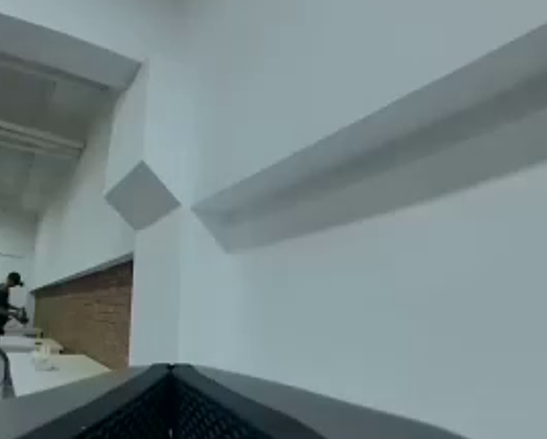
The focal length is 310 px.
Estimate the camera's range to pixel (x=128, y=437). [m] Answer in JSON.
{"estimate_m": 0.073}
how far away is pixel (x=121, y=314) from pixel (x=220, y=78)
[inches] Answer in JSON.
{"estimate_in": 56.3}
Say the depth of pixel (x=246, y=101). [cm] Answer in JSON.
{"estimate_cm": 86.0}
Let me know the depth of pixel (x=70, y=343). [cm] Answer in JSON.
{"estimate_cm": 229.6}
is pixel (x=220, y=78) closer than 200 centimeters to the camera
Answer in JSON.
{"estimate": true}
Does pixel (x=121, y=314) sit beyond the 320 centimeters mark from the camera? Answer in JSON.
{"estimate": false}
